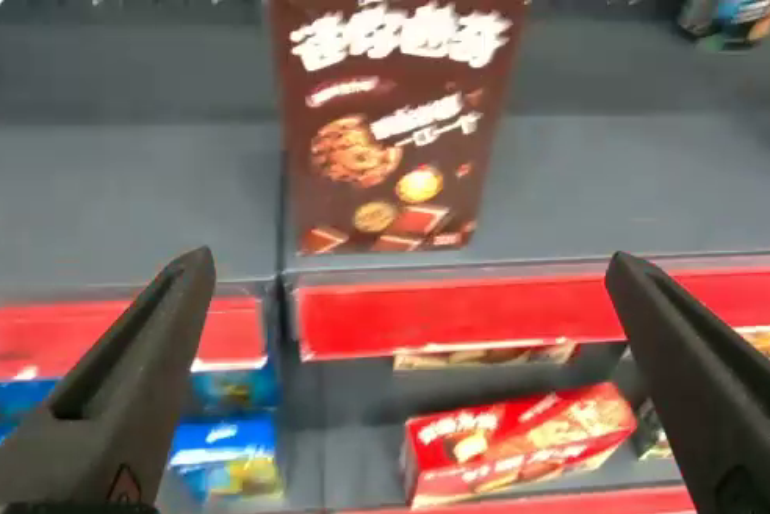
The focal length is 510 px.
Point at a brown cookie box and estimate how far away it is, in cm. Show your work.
Position in the image: (398, 118)
Opposite edges: (285, 126), (493, 126)
Span in the image = 493 - 285 = 208 px
Physical span: about 8.7 cm
Depth = focal length * physical span / span in the image = 510 * 8.7 / 208 = 21.3 cm
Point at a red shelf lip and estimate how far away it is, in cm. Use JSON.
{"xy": [506, 306], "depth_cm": 26.8}
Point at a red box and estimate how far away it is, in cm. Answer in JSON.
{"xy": [521, 447], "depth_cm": 51.0}
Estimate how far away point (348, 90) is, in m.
0.198
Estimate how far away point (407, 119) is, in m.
0.210
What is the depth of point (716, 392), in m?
0.084
